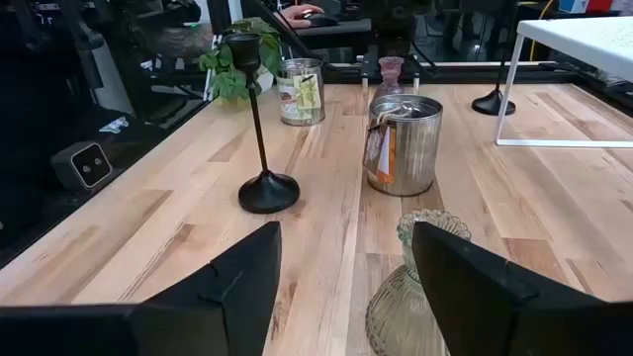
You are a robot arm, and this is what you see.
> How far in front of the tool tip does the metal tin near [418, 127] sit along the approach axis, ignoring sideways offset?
0.215 metres
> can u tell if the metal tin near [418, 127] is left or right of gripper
right
